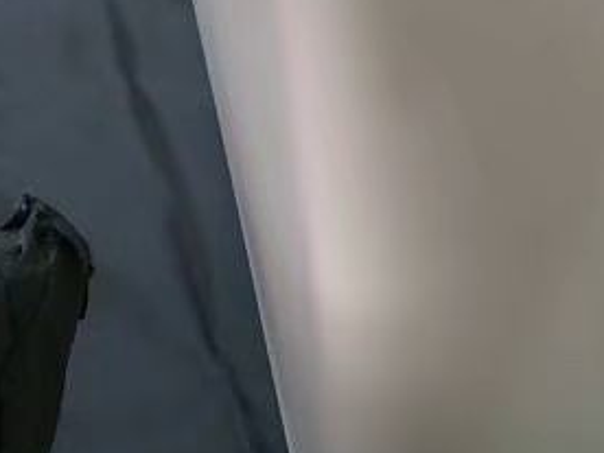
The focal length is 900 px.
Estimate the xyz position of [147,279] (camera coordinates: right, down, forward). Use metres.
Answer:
(-0.050, 0.017, 0.292)

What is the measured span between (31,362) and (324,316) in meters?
0.033

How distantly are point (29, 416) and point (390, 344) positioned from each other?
0.037m

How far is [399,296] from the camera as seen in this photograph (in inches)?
2.42

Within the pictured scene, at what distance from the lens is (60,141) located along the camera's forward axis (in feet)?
1.230

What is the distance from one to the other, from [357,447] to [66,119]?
34.7 centimetres

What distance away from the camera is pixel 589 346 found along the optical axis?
0.202ft

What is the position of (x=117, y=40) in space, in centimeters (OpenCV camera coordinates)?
(-9.4, -9.5, 45.0)

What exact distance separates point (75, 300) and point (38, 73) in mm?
360

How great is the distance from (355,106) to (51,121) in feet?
1.157

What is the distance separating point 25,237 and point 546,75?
0.180ft

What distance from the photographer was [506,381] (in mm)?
63

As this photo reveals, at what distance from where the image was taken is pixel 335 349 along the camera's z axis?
0.063 meters

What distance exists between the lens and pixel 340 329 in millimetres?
63

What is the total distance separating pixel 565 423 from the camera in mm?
64

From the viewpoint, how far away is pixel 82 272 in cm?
9.9

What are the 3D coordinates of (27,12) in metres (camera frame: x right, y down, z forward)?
(-0.155, -0.121, 0.498)

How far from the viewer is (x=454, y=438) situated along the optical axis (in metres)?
0.065
